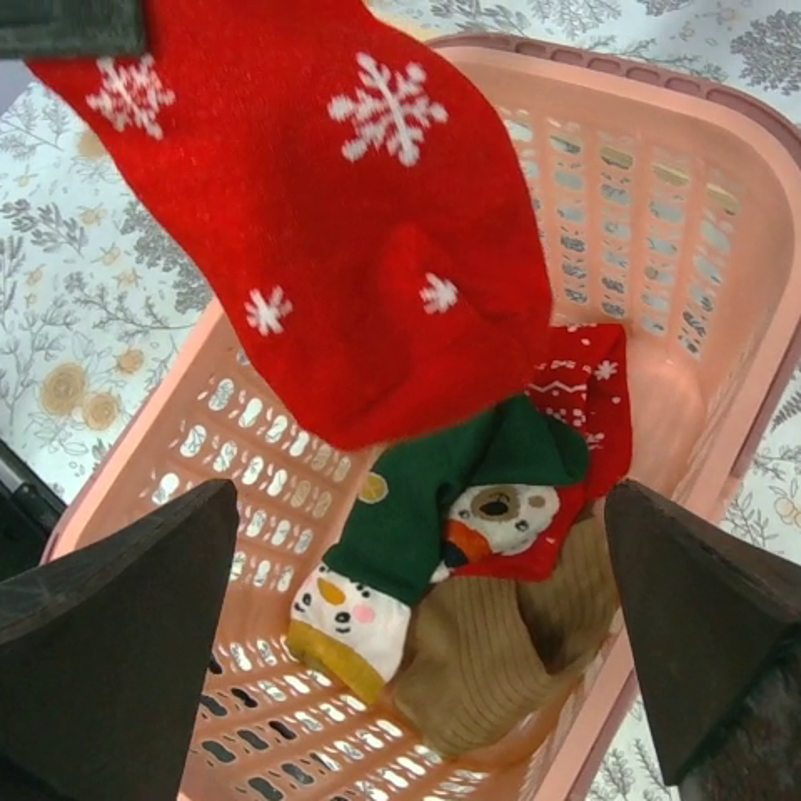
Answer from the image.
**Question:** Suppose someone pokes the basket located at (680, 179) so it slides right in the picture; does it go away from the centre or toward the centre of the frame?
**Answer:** away from the centre

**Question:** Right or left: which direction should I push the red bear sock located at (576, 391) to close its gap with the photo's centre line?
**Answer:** left

